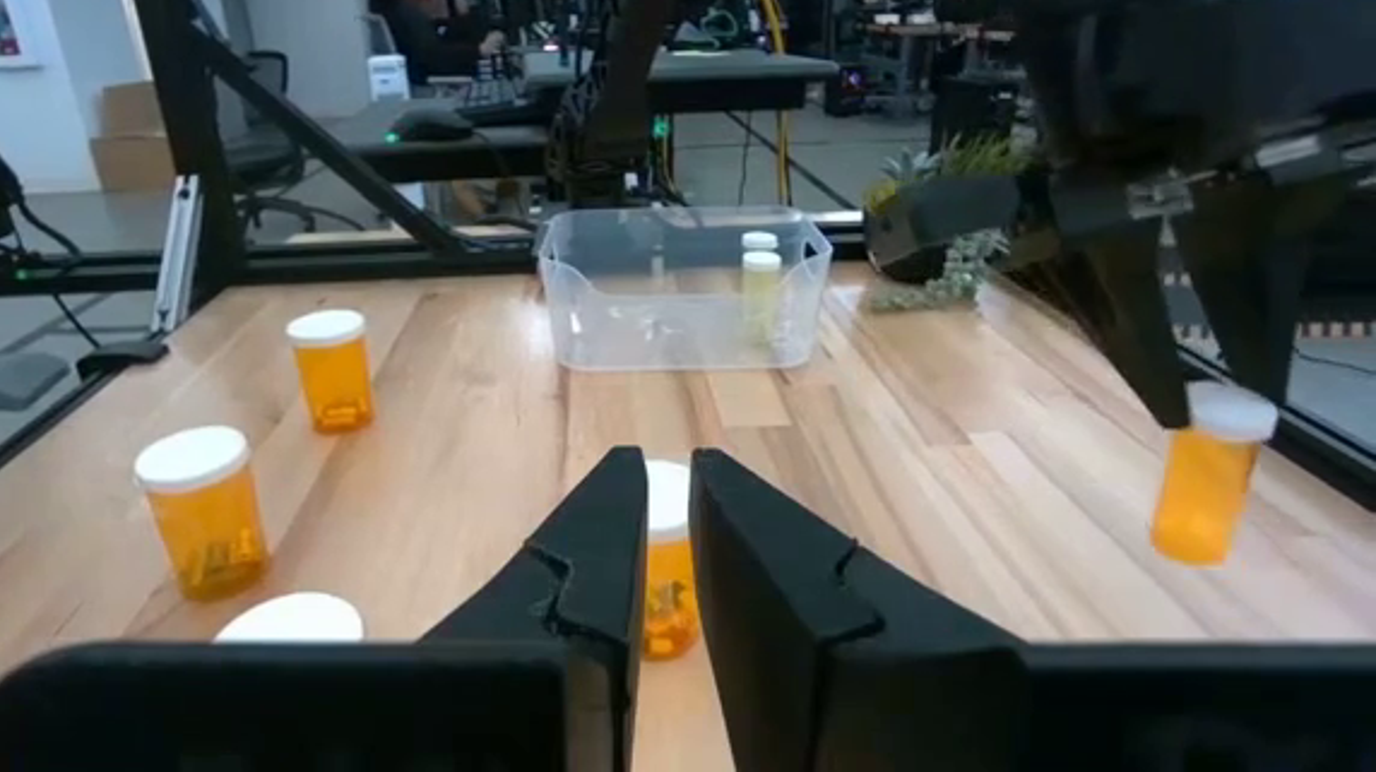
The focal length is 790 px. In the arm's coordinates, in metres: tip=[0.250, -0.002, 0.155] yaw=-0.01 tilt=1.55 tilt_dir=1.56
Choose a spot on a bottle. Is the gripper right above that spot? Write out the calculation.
Bottle: pixel (1213, 450)
Spot straight below the gripper: below the picture
Error right in the picture ≈ 0.186 m
Error up in the picture ≈ 0.126 m
Picture right, in the arm's axes = (cos(yaw), sin(yaw)) = (cos(-0.01), sin(-0.01)) = (1.000, -0.010)
Picture up, in the arm's axes = (-sin(yaw), cos(yaw)) = (0.010, 1.000)
Move = error right × picture right + error up × picture up = 0.186 × (1.000, -0.010) + 0.126 × (0.010, 1.000) = (0.187, 0.124) m
New position = tip + move = (0.250, -0.002) + (0.187, 0.124) = (0.437, 0.122) m
Length of the move = √(0.187² + 0.124²) = 0.224 m
Lined up (within 0.02 m)? 0.224 ≥ 0.02, so no
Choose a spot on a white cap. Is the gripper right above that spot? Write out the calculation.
White cap: pixel (198, 458)
Spot straight below the gripper: below the picture
Error right in the picture ≈ -0.183 m
Error up in the picture ≈ 0.193 m
Picture right, in the arm's axes = (cos(yaw), sin(yaw)) = (cos(-0.01), sin(-0.01)) = (1.000, -0.010)
Picture up, in the arm's axes = (-sin(yaw), cos(yaw)) = (0.010, 1.000)
Move = error right × picture right + error up × picture up = -0.183 × (1.000, -0.010) + 0.193 × (0.010, 1.000) = (-0.181, 0.195) m
New position = tip + move = (0.250, -0.002) + (-0.181, 0.195) = (0.069, 0.193) m
Length of the move = √((-0.181)² + 0.195²) = 0.266 m
Lined up (within 0.02 m)? 0.266 ≥ 0.02, so no
